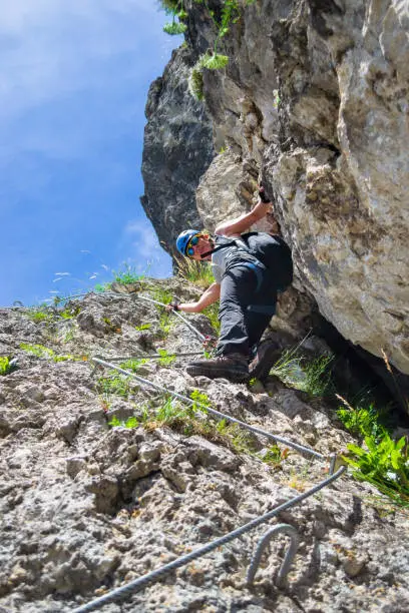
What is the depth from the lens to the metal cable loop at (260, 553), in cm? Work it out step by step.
Edges: (272, 526), (252, 584)
Physical size across the line of sight ≈ 30.3 cm
Apparent size = √((272 - 252)² + (584 - 526)²) = 61 px
Focal length ≈ 510 px
Distance = focal length · physical size / apparent size = 510 · 30.3 / 61 = 253.3 cm
